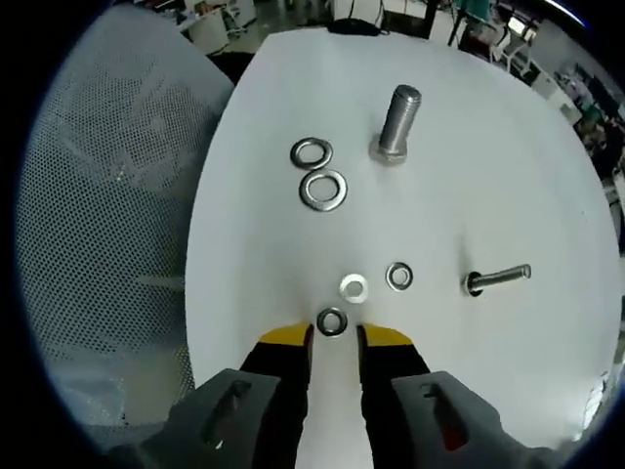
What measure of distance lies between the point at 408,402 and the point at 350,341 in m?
0.075

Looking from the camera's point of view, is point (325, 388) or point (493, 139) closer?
point (325, 388)

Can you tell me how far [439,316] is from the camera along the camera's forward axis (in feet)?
0.399

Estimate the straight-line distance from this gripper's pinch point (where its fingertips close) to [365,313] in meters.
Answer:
0.015

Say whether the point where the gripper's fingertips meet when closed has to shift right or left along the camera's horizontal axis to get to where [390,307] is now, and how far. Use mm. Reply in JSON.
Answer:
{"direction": "right", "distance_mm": 30}

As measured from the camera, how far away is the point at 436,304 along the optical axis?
0.125m

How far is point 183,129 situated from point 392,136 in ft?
0.754

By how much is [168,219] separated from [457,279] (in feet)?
0.866

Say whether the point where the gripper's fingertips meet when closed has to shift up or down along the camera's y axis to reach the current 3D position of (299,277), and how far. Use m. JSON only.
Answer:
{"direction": "up", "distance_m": 0.028}

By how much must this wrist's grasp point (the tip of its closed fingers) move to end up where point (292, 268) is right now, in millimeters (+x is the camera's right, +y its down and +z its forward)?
(-34, -33, 7)

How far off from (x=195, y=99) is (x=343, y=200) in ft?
0.776

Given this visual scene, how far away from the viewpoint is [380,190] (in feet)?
0.499

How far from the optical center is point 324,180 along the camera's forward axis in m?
0.155

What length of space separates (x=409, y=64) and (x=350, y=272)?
13.13 inches

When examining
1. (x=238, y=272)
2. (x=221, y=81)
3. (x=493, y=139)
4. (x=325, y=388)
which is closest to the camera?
(x=325, y=388)

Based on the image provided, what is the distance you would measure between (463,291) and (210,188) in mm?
222

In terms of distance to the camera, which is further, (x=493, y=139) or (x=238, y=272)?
(x=493, y=139)

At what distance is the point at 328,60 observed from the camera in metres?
0.227

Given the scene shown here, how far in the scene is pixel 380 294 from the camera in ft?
0.421

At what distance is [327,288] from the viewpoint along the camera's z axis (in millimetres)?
130

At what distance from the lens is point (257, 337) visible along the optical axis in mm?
121

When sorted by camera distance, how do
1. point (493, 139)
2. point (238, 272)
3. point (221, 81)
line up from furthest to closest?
point (221, 81) > point (493, 139) > point (238, 272)

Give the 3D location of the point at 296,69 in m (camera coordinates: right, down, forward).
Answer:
(-0.043, -0.228, 0.217)

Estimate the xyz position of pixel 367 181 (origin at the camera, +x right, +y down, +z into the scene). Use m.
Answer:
(0.031, -0.041, 0.155)

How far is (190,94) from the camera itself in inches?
6.83

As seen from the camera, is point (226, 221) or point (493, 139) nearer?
point (226, 221)

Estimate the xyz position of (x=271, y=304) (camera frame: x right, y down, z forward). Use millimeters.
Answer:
(-36, 46, 128)
